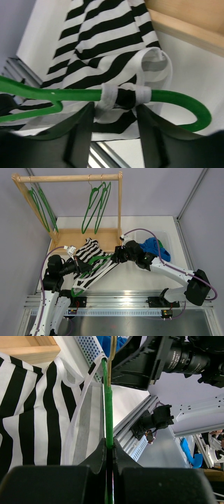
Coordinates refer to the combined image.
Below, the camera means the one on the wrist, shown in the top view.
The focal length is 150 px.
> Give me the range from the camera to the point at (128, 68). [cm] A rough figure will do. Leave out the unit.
20
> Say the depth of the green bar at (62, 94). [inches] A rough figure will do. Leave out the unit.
5
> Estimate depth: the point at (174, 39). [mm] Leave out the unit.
287
